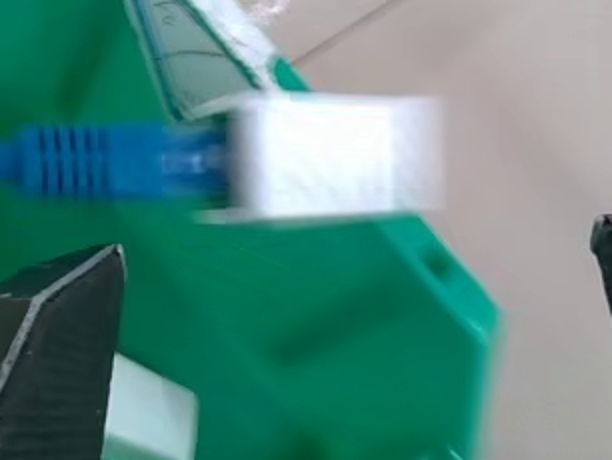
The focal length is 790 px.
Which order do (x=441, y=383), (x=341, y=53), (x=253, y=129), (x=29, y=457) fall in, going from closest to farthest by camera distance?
(x=29, y=457), (x=253, y=129), (x=441, y=383), (x=341, y=53)

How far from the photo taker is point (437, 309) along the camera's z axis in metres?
0.173

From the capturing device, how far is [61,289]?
7.9 cm

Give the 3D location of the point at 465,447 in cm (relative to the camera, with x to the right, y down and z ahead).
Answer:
(3.7, 5.0, 18.5)

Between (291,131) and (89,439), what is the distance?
0.057 metres

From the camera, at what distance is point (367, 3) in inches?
12.21

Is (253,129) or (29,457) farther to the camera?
(253,129)

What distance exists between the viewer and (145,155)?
0.116m

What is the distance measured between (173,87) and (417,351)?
3.26 inches

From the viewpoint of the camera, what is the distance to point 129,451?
0.588ft

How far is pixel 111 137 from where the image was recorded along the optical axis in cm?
11.5

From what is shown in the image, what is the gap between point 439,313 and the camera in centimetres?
17.3

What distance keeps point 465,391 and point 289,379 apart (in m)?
0.051

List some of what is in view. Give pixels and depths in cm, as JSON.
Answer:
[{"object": "white coupler", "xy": [331, 157], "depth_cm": 12.7}]

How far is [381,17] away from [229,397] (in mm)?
170

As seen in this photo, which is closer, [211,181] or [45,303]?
[45,303]

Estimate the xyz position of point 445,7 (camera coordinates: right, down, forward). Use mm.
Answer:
(58, -94, 332)

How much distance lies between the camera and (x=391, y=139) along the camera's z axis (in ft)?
0.442
